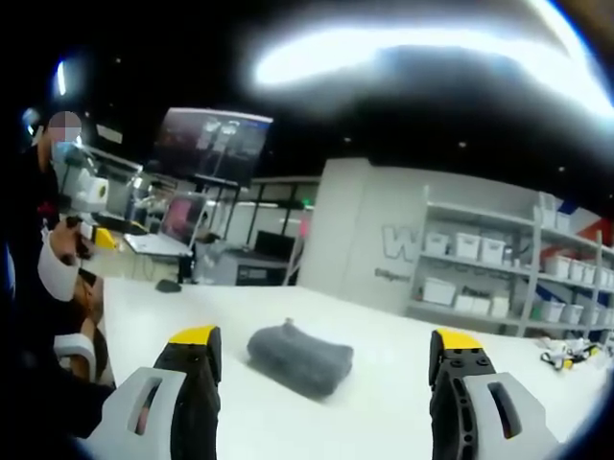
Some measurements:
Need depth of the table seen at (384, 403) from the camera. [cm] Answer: about 27.3 cm
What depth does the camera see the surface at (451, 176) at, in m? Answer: about 2.450 m
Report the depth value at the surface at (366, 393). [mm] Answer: about 308 mm
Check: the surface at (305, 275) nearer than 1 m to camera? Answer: no
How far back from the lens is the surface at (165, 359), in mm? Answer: about 59 mm
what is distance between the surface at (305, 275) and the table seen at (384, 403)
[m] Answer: about 2.762 m
